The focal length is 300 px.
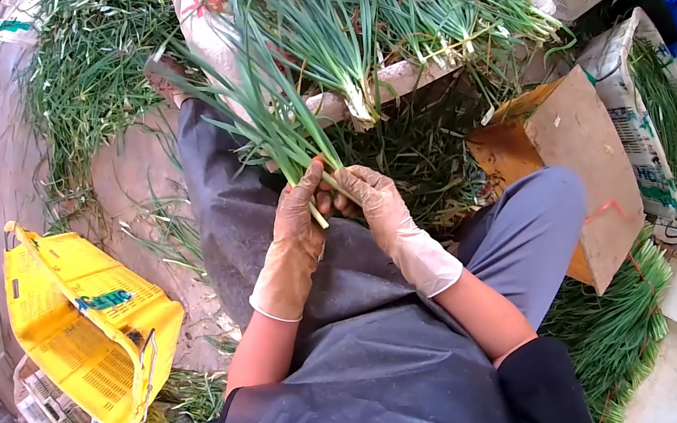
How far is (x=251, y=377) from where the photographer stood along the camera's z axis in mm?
333

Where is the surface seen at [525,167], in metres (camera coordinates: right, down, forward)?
(0.433, -0.107, 0.582)

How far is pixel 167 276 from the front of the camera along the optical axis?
2.771ft

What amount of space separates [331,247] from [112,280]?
0.73 metres

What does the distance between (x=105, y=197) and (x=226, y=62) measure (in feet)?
2.57

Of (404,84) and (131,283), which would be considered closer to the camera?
(404,84)

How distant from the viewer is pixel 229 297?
1.434 feet

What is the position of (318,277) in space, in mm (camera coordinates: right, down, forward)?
(-28, 91, 406)

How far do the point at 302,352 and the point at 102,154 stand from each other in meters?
0.97

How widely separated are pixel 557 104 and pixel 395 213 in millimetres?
466

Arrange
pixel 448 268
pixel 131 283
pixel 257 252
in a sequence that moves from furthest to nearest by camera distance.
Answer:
pixel 131 283
pixel 257 252
pixel 448 268

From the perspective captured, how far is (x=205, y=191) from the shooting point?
16.91 inches

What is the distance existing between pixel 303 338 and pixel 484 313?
0.816 feet

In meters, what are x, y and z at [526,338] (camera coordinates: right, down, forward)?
(0.255, 0.168, 0.315)

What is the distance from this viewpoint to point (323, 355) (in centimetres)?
32.1

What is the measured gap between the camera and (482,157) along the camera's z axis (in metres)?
0.75

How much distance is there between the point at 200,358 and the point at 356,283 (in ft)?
2.71

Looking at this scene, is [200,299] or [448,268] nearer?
[448,268]

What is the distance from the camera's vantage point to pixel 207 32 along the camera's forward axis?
410 millimetres

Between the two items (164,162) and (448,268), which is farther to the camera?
(164,162)

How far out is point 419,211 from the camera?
68.9 cm

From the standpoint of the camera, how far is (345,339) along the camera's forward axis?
314mm

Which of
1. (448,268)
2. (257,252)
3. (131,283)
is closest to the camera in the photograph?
(448,268)
